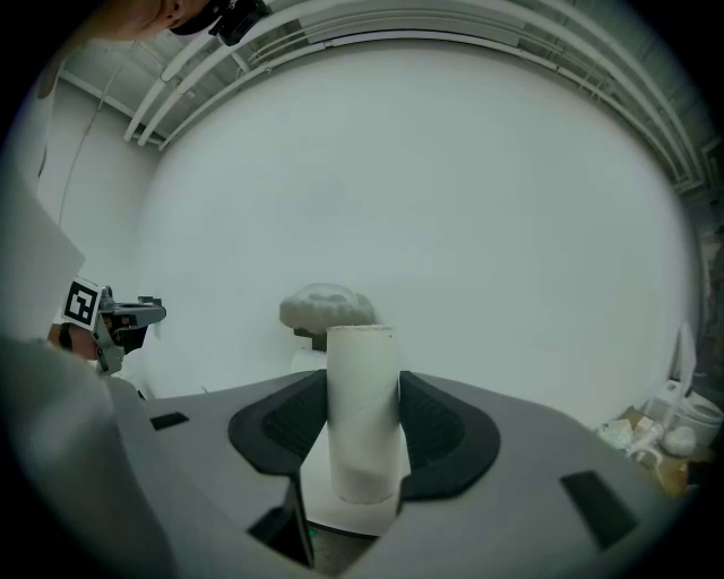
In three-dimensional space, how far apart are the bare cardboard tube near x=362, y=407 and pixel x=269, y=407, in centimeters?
5.9 centimeters.
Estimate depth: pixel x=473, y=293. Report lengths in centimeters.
33.6 centimeters.
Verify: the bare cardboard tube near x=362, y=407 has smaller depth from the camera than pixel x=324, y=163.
Yes.
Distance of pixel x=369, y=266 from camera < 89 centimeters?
Yes.
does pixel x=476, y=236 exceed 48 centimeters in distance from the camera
No.
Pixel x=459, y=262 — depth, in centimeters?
34.3 centimeters.
